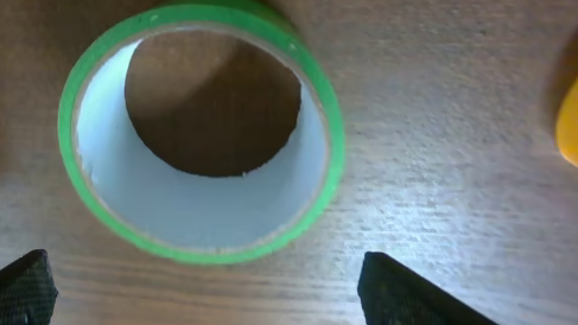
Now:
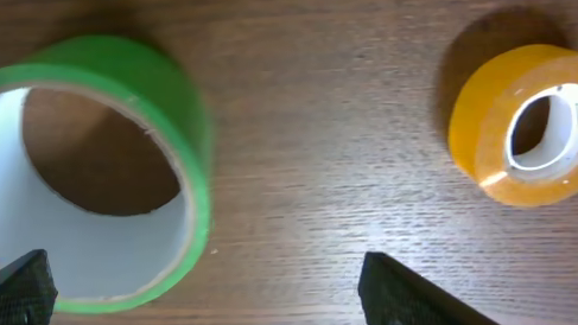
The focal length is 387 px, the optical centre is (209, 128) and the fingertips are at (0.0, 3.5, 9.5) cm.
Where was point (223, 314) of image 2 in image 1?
[293, 283]
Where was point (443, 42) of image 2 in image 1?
[572, 22]
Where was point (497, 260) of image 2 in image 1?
out of view
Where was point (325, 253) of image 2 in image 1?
[407, 229]
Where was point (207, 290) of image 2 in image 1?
[284, 256]
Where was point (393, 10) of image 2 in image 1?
out of view
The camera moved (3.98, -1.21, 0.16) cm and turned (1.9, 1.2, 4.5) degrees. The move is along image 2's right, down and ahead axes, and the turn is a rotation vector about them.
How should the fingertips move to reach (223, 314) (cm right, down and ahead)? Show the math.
Match in image 1: (293, 283)
Lens distortion: small
With the camera's turn undone = (293, 283) rotated by (-1.9, -1.2, -4.5) degrees = (298, 290)
Parallax in x = 298 - 223 = 75 px
Pixels from centre = 298 - 209 = 89 px
Depth = (focal length * move right - pixels from centre * move ahead) / parallax = (387 * 3.98 - 89 * 0.16) / 75 = (1540.26 - 14.24) / 75 = 1526.02 / 75 = 20.3 cm
Right of the camera = (x - centre x) * depth / focal length = (223 - 209) * 20.3 / 387 = 0.7 cm
Down from the camera = (y - centre y) * depth / focal length = (314 - 128) * 20.3 / 387 = 9.8 cm
Offset = (right, down, depth) - fingertips = (0.7, 9.8, 20.3) - (0.0, 3.5, 9.5) = (0.7, 6.3, 10.8) cm
Is that point where the fingertips would close? no
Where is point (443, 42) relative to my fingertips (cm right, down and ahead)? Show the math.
Match in image 1: (572, 22)
Lens distortion: small
With the camera's turn undone = (572, 22) rotated by (-1.9, -1.2, -4.5) degrees = (545, 11)
Parallax in x = 545 - 443 = 102 px
Pixels from centre = 545 - 209 = 336 px
Depth = (focal length * move right - pixels from centre * move ahead) / parallax = (387 * 3.98 - 336 * 0.16) / 102 = (1540.26 - 53.76) / 102 = 1486.5 / 102 = 14.6 cm
Right of the camera = (x - centre x) * depth / focal length = (443 - 209) * 14.6 / 387 = 8.8 cm
Down from the camera = (y - centre y) * depth / focal length = (42 - 128) * 14.6 / 387 = -3.2 cm
Offset = (right, down, depth) - fingertips = (8.8, -3.2, 14.6) - (0.0, 3.5, 9.5) = (8.8, -6.7, 5.1) cm
Is that point where the fingertips would close? no
